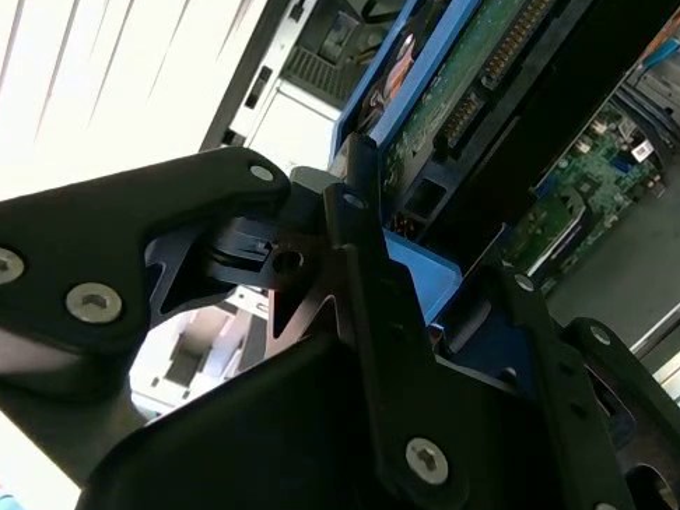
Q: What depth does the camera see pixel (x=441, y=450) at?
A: Depth: 2.7 inches.
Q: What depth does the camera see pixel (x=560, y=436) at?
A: Depth: 3.1 inches.
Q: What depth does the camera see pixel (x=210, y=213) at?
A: Depth: 3.8 inches.
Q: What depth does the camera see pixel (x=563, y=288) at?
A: Depth: 21.2 inches.
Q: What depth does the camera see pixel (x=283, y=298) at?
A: Depth: 4.7 inches.
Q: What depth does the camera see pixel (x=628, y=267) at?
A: Depth: 18.4 inches.
